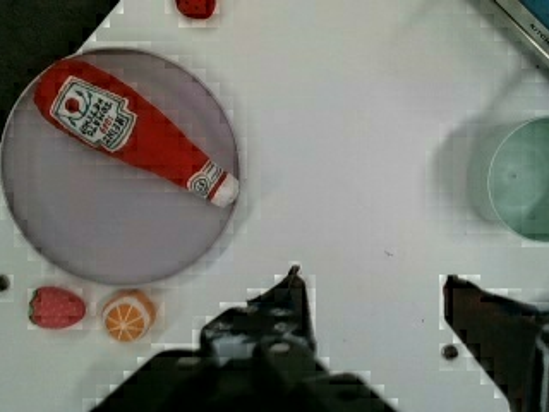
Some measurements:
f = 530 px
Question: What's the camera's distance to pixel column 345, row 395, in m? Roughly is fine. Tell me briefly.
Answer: Pixel column 345, row 395 lies at roughly 0.08 m from the camera.

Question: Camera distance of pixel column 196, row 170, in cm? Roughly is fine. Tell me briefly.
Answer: Looking through the camera, pixel column 196, row 170 is about 53 cm away.

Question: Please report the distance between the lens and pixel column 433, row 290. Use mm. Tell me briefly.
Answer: Looking through the camera, pixel column 433, row 290 is about 584 mm away.

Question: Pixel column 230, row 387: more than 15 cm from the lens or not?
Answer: Nope.

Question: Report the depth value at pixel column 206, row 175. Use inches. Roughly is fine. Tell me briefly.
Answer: The distance between the lens and pixel column 206, row 175 is 21 in.

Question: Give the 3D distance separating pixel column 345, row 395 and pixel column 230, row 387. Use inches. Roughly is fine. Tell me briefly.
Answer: Measured in 3D, the distance from pixel column 345, row 395 to pixel column 230, row 387 is 1 in.

